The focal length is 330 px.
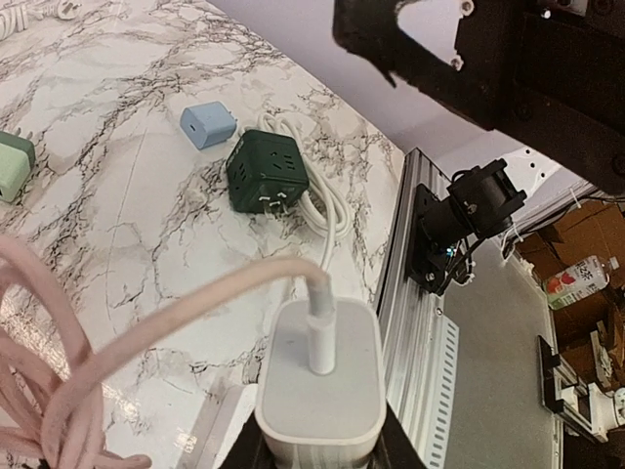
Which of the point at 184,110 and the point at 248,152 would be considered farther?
the point at 184,110

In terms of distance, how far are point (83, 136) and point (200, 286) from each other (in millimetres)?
176

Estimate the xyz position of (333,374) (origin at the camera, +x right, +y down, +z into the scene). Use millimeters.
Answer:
(3, 28, 66)

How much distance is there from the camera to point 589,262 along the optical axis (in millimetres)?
649

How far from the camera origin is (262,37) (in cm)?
51.9

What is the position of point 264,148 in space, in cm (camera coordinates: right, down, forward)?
(-4.7, -8.0, 27.3)

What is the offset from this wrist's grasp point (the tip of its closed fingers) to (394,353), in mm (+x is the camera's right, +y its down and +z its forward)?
(78, 65, 235)

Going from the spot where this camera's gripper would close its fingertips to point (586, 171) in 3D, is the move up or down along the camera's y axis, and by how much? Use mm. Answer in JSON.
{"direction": "up", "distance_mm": 76}

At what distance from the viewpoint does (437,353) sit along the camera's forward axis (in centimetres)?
36.7

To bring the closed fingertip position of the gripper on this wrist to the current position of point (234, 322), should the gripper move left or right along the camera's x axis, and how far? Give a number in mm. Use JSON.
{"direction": "left", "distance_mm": 67}

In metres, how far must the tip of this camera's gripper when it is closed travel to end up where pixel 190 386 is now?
0.151

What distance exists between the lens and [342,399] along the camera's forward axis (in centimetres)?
6.2

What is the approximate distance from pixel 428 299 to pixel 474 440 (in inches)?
7.81

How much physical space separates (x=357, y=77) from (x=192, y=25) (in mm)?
296

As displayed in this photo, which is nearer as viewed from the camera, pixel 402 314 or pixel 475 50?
pixel 475 50

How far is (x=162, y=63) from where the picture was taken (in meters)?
0.331

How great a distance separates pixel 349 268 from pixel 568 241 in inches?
89.90

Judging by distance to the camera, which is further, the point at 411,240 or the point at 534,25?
the point at 411,240

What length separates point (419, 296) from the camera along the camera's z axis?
0.397 metres

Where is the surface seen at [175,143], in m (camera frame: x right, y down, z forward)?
(-0.140, -0.096, 0.292)

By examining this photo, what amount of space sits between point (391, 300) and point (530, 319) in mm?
447

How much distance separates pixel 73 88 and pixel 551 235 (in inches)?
96.62

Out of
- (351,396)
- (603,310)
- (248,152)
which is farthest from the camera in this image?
(603,310)

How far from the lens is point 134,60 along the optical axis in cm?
30.7

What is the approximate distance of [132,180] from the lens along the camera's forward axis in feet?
0.816

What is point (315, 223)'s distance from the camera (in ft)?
1.018

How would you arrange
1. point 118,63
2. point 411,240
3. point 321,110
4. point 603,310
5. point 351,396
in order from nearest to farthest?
1. point 351,396
2. point 118,63
3. point 411,240
4. point 321,110
5. point 603,310
